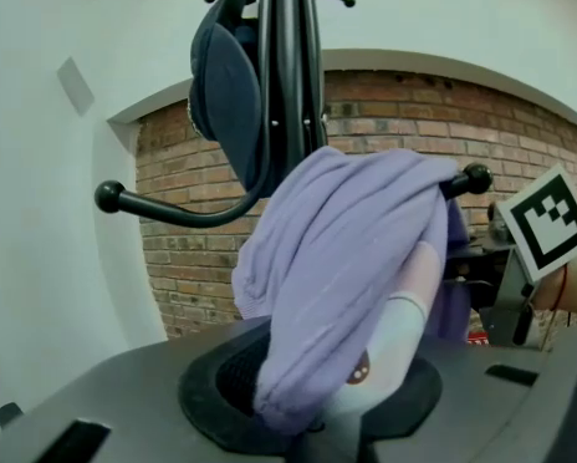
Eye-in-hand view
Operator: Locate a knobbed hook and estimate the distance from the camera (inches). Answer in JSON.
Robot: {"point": [475, 178], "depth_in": 4}
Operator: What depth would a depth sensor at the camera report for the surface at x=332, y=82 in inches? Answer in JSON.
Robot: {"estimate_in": 19}
